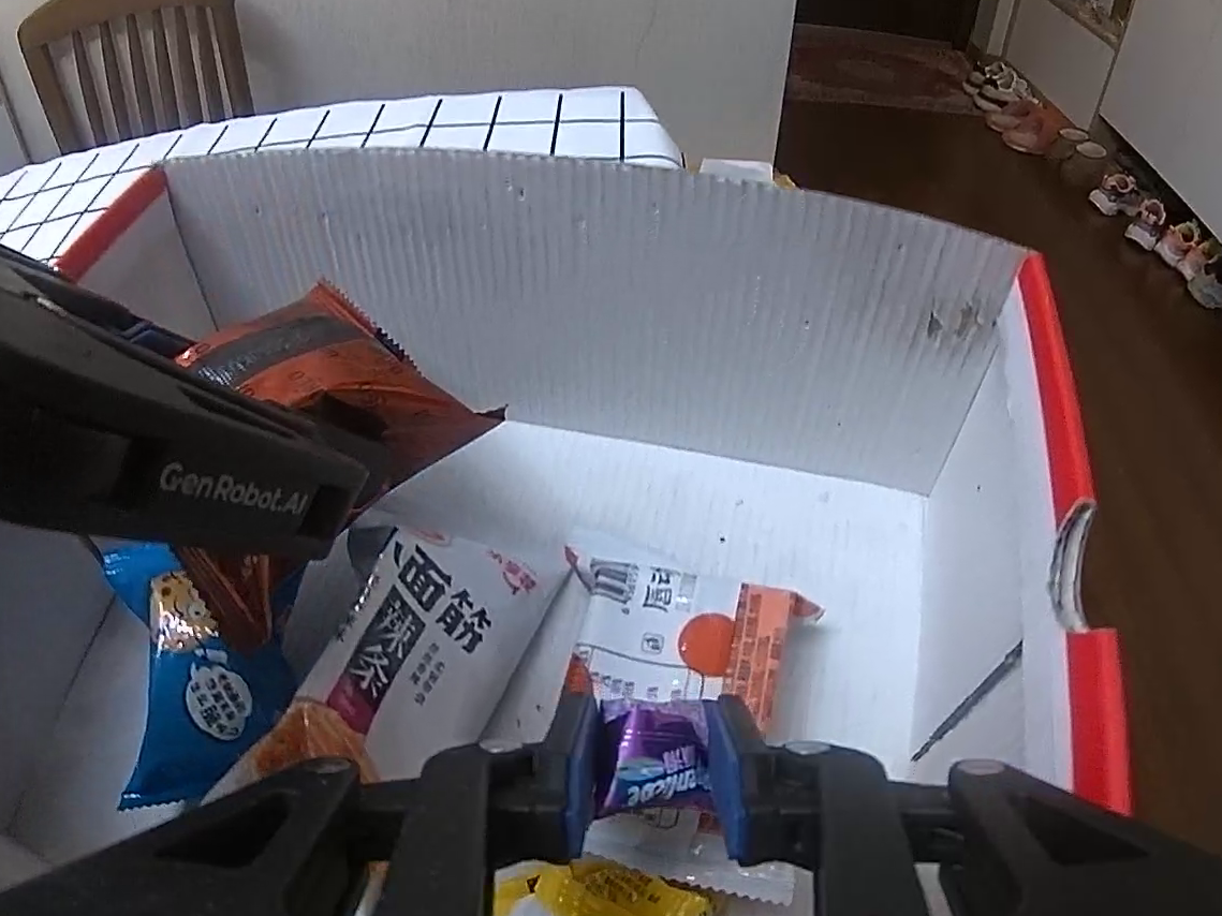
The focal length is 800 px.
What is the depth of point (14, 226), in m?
0.373
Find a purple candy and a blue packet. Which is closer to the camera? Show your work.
Purple candy: pixel (650, 745), depth ≈ 13.0 cm
Blue packet: pixel (216, 697), depth ≈ 17.6 cm
Compare the depths: 13.0 < 17.6
Closer: purple candy
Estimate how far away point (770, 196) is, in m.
0.190
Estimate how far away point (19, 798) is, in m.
0.179
